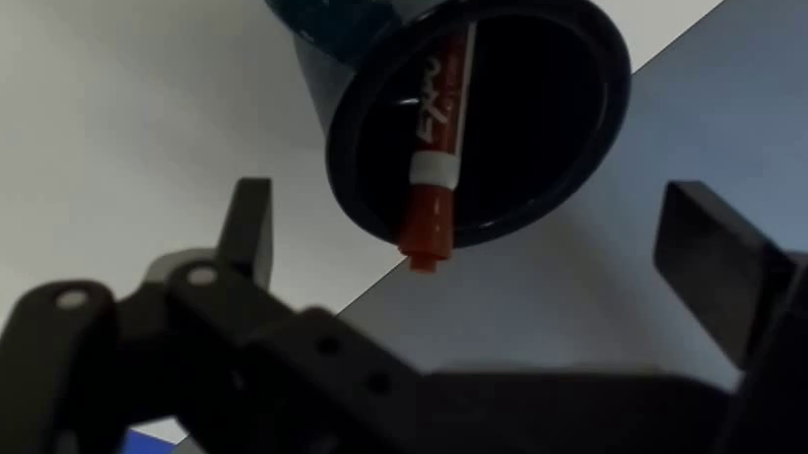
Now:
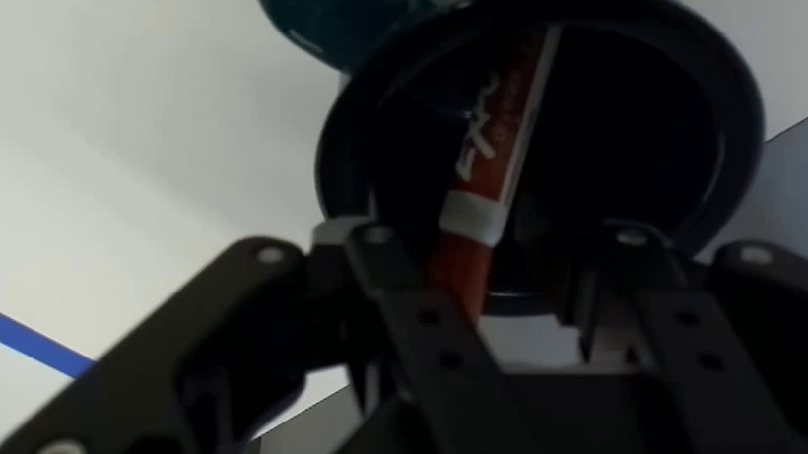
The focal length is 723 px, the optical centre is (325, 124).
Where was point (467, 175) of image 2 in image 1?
[429, 138]
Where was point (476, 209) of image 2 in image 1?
[439, 162]
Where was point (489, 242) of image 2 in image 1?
[450, 186]
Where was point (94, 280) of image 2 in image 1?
hidden
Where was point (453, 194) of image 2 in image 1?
[419, 154]
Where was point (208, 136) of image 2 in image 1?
[160, 146]
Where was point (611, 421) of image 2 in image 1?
on the gripper
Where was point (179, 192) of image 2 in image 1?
[129, 203]
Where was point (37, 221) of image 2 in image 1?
out of view
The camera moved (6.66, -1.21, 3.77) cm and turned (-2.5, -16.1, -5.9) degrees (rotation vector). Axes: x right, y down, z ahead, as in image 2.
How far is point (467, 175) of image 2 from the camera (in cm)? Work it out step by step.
Match in image 1: (429, 138)
Lens distortion: small
With the camera's turn undone = (429, 138) rotated by (2.5, 16.1, 5.9) degrees = (650, 129)
Disparity in x = 650 − 467 = 183 px
Pixels from centre = 650 − 325 = 325 px
Depth = (focal length × move right − pixels from centre × move ahead) ÷ disparity = (723 × 6.66 − 325 × 3.77) ÷ 183 = (4815.18 − 1225.25) ÷ 183 = 3589.93 ÷ 183 = 19.6 cm
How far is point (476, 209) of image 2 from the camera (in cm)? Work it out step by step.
Match in image 1: (439, 162)
Lens distortion: small
With the camera's turn undone = (439, 162) rotated by (2.5, 16.1, 5.9) degrees = (659, 156)
Disparity in x = 659 − 476 = 183 px
Pixels from centre = 659 − 325 = 334 px
Depth = (focal length × move right − pixels from centre × move ahead) ÷ disparity = (723 × 6.66 − 334 × 3.77) ÷ 183 = (4815.18 − 1259.18) ÷ 183 = 3556 ÷ 183 = 19.4 cm
